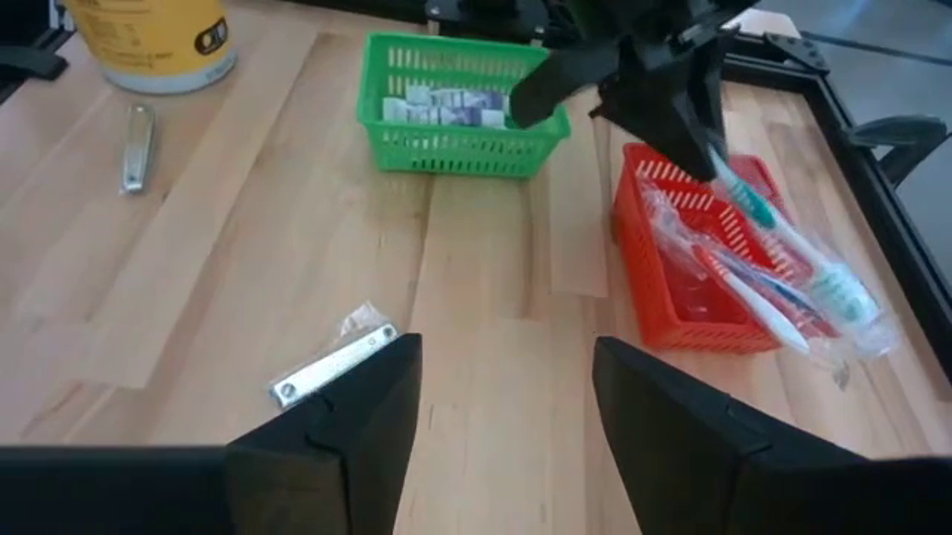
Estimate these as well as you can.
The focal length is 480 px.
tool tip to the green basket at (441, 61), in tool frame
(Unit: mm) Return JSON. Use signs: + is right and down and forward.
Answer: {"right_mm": -38, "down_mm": -78, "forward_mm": 345}
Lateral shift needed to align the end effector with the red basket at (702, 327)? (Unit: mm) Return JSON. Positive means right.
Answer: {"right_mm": 122}
